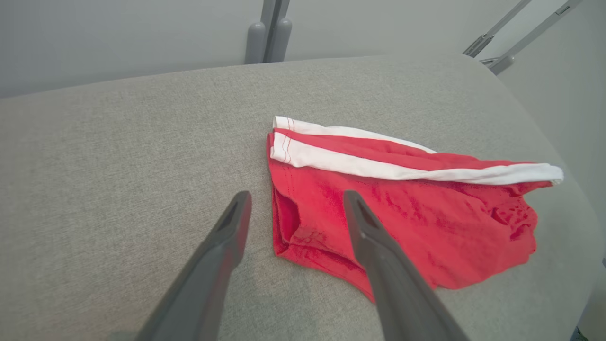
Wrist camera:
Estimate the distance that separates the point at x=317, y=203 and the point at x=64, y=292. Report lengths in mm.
177 mm
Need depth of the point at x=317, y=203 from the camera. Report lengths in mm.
199 mm
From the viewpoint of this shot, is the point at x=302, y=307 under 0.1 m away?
no
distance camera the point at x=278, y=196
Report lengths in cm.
19.7 cm
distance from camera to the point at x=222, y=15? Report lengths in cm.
44.7 cm
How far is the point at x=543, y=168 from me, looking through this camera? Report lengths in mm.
233 mm
